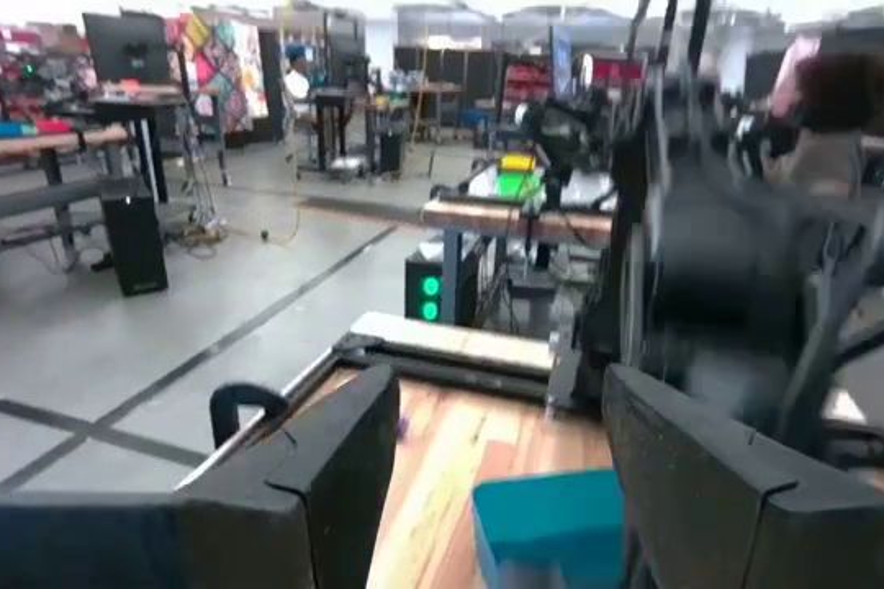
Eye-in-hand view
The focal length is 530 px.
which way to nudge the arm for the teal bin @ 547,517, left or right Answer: Right.
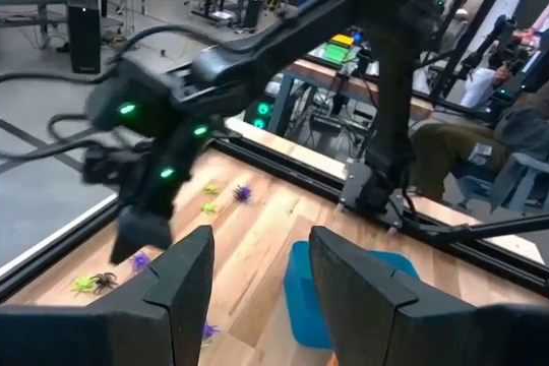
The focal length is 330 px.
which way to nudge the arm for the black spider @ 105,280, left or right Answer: Left.
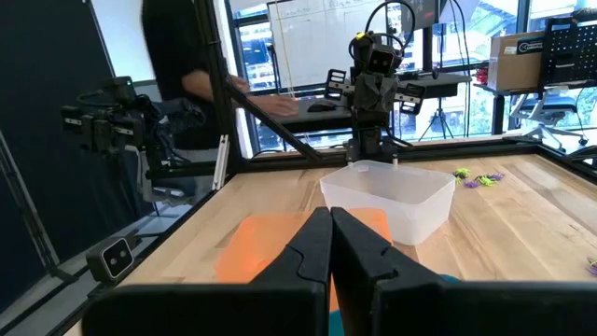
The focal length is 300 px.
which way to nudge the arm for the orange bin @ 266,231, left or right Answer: Left.
